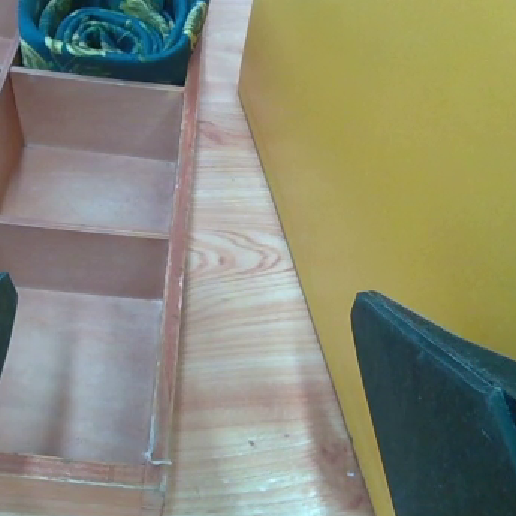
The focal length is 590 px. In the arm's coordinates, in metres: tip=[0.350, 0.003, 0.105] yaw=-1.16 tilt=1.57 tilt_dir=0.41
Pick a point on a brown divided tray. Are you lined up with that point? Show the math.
Brown divided tray: at (72, 195)
Where the gripper would land if lowered vertically: (174, 374)
Offset right in the image: about -0.051 m
Offset up in the image: about 0.110 m
Image right, in the arm's axes = (cos(yaw), sin(yaw)) = (cos(-1.16), sin(-1.16)) = (0.399, -0.917)
Image up, in the arm's axes = (-sin(yaw), cos(yaw)) = (0.917, 0.399)
Move = offset right * image right + offset up * image up = -0.051 * (0.399, -0.917) + 0.110 * (0.917, 0.399) = (0.081, 0.091) m
Goal = tip + move = (0.350, 0.003) + (0.081, 0.091) = (0.431, 0.094) m
Distance to move = sqrt(0.081^2 + 0.091^2) = 0.122 m
Lined up (within 0.02 m)? 0.122 >= 0.02, so no
